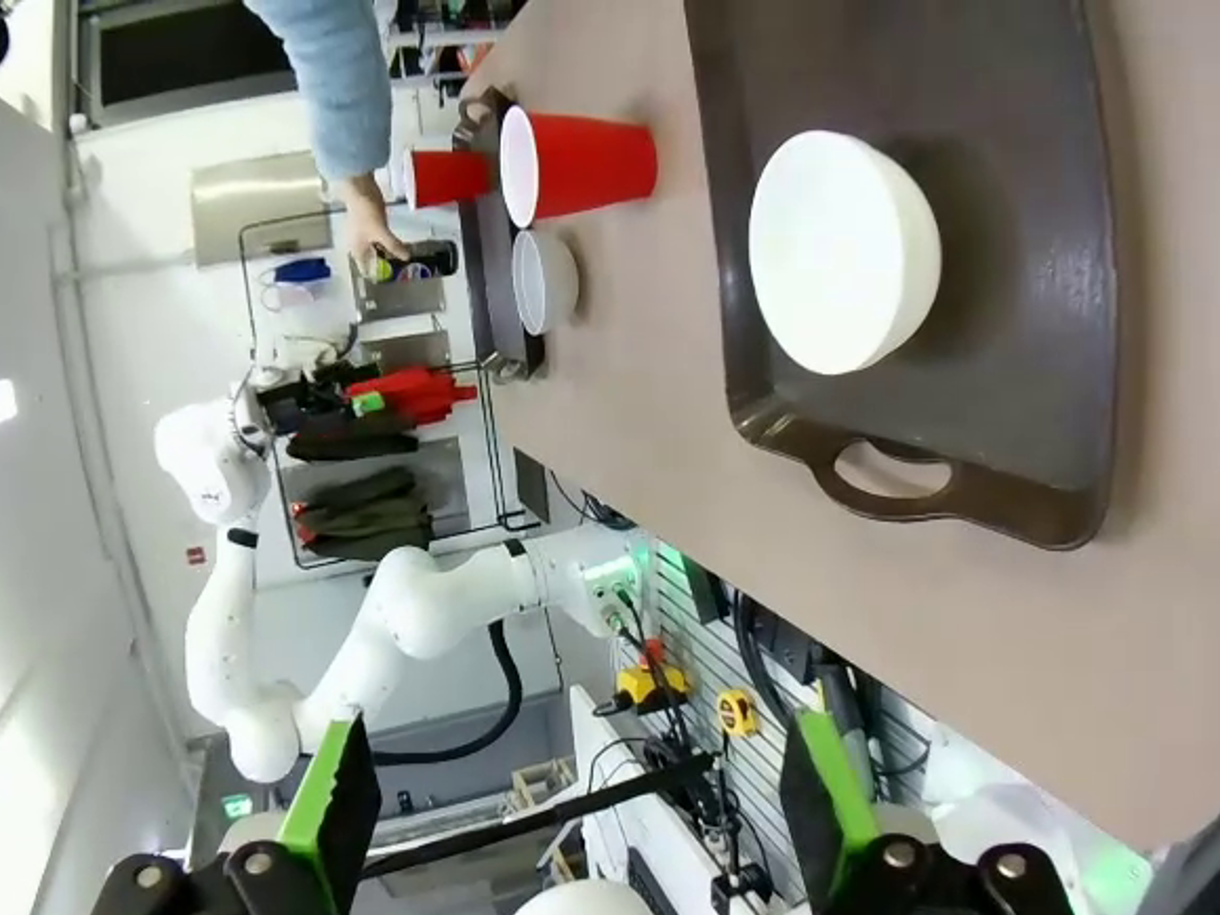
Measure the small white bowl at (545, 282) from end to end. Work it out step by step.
Physical size ≈ 10.1 cm
Edges: (544, 234), (544, 331)
Size in the image = 331 - 234 = 97 px
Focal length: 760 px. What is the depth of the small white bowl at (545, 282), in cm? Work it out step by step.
Depth = focal length * physical size / size in the image = 760 * 10.1 / 97 = 79.1 cm
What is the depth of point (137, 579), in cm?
395.3
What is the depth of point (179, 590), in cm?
407.5
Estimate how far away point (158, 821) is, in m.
3.60
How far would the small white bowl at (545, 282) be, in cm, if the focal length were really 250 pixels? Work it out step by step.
Depth = focal length * physical size / size in the image = 250 * 10.1 / 97 = 26.0 cm
